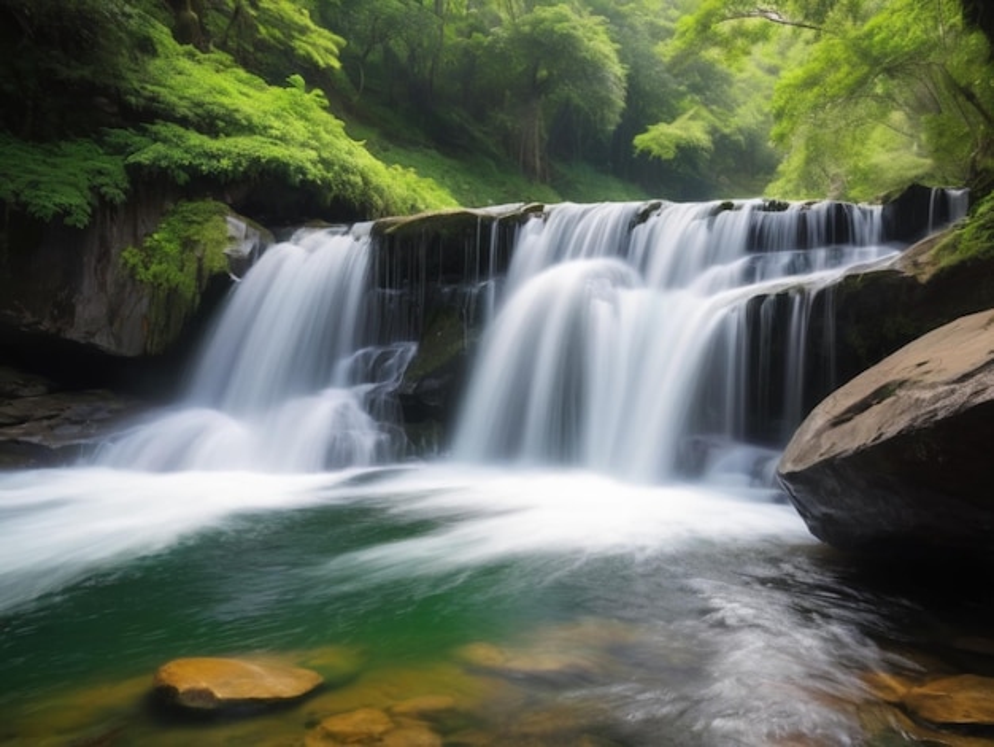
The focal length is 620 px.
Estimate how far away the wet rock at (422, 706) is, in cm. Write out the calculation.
Endpoints: (389, 710), (456, 702)
Actual size ~ 25.2 cm
Apparent size = sqrt((456 - 389)**2 + (710 - 702)**2) = 67 px
Distance from the camera = focal length * actual size / apparent size = 620 * 25.2 / 67 = 233.2 cm
